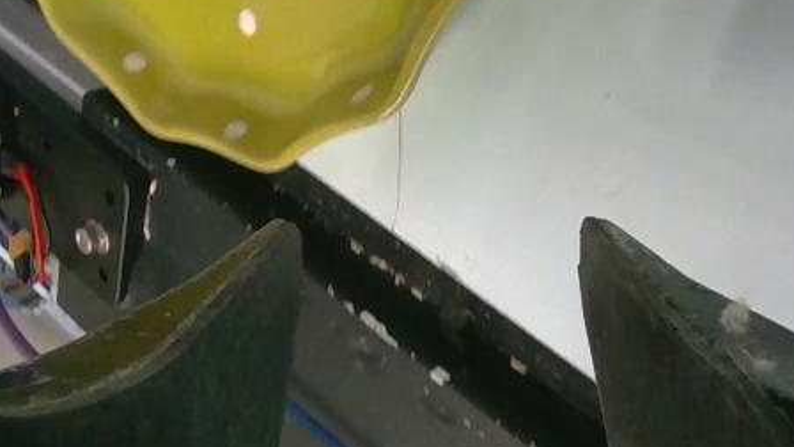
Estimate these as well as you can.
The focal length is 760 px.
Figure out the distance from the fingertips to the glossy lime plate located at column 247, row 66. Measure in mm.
Around 105 millimeters.
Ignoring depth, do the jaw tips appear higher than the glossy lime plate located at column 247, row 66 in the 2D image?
No.
